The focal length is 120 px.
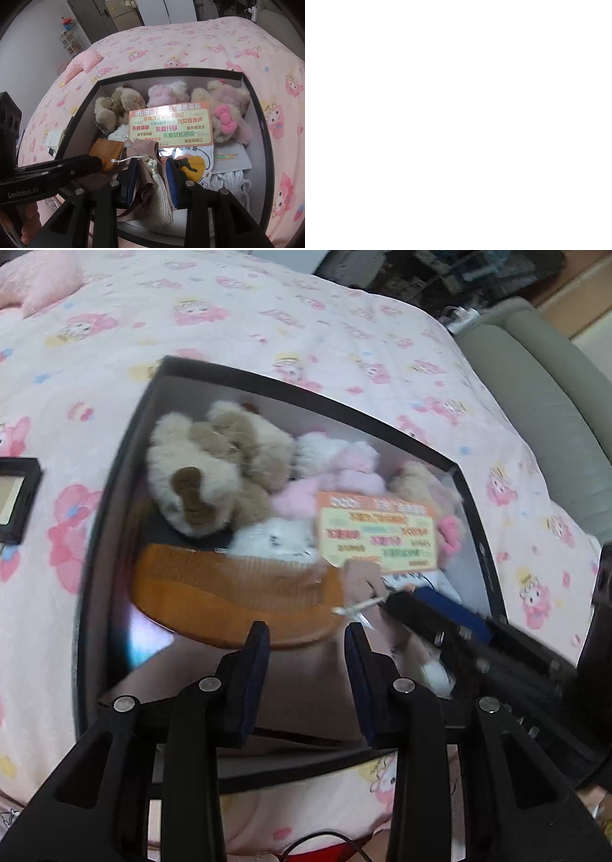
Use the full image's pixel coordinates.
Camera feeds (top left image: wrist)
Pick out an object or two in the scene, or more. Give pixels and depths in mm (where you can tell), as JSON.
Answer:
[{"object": "wooden comb", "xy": [106, 152], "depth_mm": 151}, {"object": "black-rimmed box", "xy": [264, 122]}, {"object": "sticker card", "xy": [170, 124], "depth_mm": 140}, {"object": "cream tassel", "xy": [160, 193], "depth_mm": 105}, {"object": "brown pouch", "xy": [142, 150], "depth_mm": 133}]

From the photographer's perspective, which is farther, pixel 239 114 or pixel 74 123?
pixel 74 123

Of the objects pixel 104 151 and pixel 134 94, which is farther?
pixel 134 94

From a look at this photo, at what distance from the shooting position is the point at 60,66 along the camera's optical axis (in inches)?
59.59

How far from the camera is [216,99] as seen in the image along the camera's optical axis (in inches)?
4.98

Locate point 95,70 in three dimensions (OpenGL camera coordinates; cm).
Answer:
(-27.2, 29.4, -47.4)

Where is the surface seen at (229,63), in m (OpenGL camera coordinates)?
(0.218, 0.187, -0.230)

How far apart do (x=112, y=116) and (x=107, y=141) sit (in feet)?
0.17

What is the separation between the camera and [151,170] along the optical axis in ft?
0.39

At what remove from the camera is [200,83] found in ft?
0.57

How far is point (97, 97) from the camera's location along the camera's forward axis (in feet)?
0.76

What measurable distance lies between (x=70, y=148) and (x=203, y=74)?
265 mm

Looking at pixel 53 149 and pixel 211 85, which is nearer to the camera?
pixel 211 85

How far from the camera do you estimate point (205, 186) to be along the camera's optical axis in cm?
11.0

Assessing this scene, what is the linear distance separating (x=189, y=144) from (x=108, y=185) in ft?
0.31

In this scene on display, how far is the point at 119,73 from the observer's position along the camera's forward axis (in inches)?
14.77

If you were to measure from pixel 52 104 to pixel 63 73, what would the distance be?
21.60 inches

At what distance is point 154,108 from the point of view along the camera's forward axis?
0.15 m
